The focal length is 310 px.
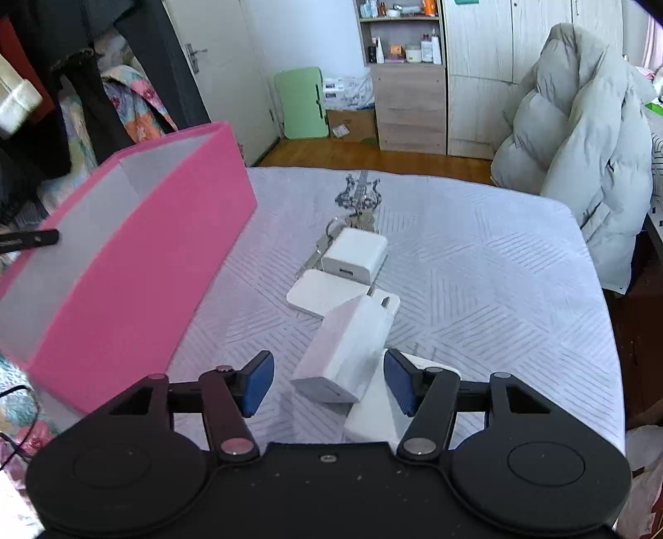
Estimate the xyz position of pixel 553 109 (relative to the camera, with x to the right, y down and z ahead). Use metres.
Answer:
(0.589, -0.468, 0.545)

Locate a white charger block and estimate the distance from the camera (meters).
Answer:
[345,351], 0.164 meters

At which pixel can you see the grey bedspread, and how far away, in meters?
(496, 290), 0.226 meters

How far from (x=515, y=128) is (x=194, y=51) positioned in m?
1.681

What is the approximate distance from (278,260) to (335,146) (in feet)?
6.761

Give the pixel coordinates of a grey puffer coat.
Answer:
(588, 137)

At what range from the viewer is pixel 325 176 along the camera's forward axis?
373 mm

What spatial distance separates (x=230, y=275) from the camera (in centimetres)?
28.5

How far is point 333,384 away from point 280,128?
8.520 feet

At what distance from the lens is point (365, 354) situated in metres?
0.169

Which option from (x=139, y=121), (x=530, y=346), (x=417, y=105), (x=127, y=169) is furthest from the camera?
(x=417, y=105)

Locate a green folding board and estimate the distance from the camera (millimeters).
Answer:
[301,103], 2094 millimeters

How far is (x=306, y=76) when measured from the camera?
1.902m

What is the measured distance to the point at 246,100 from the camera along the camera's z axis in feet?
6.068

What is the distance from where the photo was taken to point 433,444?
0.187 ft

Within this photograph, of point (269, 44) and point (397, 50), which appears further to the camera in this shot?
point (269, 44)

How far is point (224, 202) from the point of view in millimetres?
289

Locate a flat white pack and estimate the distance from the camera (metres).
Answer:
(324, 292), 0.251 metres

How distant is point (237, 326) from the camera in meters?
0.244

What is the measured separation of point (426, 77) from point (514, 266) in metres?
1.754

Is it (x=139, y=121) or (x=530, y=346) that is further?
(x=139, y=121)

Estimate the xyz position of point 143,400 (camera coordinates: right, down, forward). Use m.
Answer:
(-0.056, 0.034, 0.078)
